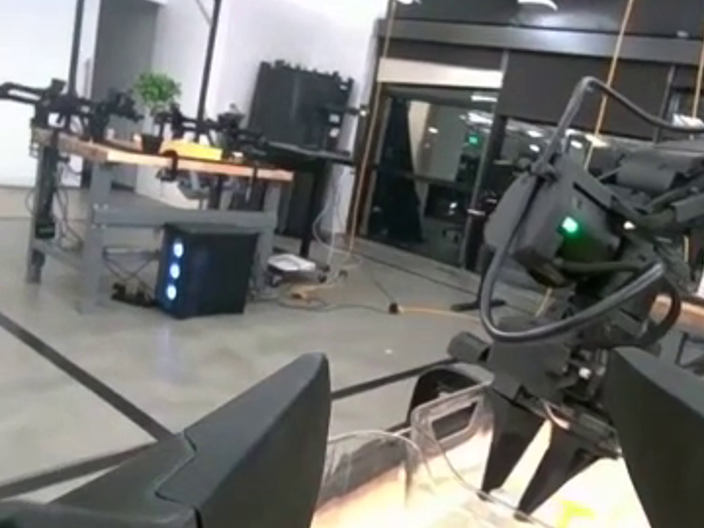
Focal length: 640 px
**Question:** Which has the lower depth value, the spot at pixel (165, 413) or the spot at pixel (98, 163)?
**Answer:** the spot at pixel (165, 413)

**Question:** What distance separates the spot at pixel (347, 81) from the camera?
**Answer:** 16.8 feet

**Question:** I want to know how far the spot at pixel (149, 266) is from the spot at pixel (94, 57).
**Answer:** 6.2 feet

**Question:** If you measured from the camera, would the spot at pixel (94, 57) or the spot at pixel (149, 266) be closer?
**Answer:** the spot at pixel (149, 266)

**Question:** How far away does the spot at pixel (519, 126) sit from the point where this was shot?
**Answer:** 15.4 feet

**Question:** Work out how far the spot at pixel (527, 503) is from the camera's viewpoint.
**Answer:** 1.4 feet

